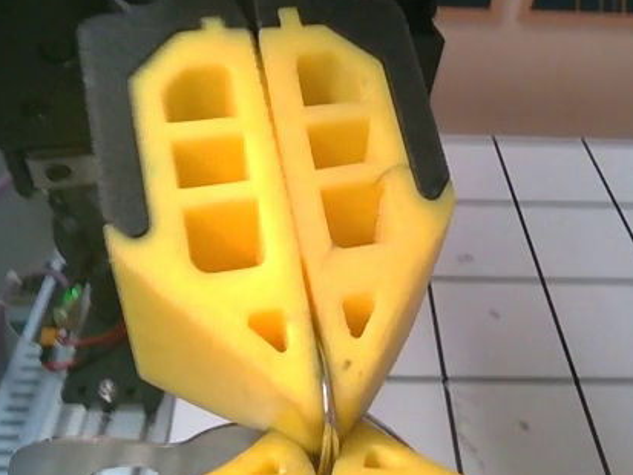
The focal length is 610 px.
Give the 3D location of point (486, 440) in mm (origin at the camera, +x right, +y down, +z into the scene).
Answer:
(118, 141, 419)

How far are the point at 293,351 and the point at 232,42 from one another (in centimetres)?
5.0

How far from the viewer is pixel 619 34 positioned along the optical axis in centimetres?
66.5

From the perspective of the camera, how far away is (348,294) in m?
0.083

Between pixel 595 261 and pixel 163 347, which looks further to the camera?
pixel 595 261

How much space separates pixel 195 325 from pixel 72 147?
75mm

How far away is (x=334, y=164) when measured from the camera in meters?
0.098

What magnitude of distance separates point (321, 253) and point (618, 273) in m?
0.524

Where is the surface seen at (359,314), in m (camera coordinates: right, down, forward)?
(0.006, 0.011, 0.085)

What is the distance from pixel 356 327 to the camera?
3.37 inches

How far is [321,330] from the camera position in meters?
0.081

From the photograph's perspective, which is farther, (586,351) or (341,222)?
(586,351)

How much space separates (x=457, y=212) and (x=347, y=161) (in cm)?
50.4

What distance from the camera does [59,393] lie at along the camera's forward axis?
0.434m

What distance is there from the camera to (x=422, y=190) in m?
0.091

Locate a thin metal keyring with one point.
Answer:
(330,419)

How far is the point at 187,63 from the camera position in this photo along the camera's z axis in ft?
0.303

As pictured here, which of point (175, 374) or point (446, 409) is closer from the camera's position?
point (175, 374)
